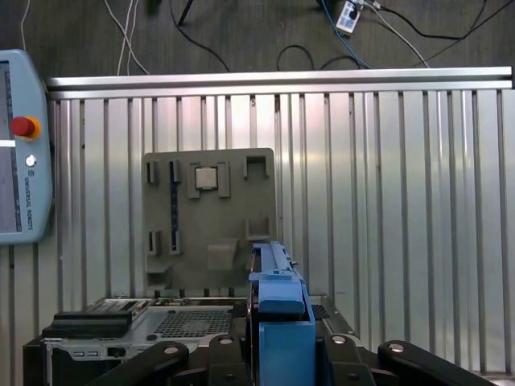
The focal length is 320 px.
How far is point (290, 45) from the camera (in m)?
1.364
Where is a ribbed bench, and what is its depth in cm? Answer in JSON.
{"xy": [402, 200], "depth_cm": 51.4}
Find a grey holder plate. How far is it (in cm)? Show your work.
Location: (209, 218)
Opposite edges: (203, 151), (209, 289)
Span in the image = √((209 - 203)² + (289 - 151)²) = 138 px
Actual span ≈ 21.8 cm
Distance = focal length · actual span / span in the image = 320 · 21.8 / 138 = 50.6 cm
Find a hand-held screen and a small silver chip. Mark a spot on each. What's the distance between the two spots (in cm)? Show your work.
Hand-held screen: at (20, 161), depth ≈ 48.0 cm
Small silver chip: at (206, 178), depth ≈ 49.8 cm
Gap across the image ≈ 28.2 cm
Depth gap = 49.8 - 48.0 = 1.8 cm
Distance = √(gap across the image² + depth gap²) = √(28.2² + 1.8²) = 28.3 cm
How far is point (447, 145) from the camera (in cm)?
51.3
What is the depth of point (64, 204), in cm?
51.7
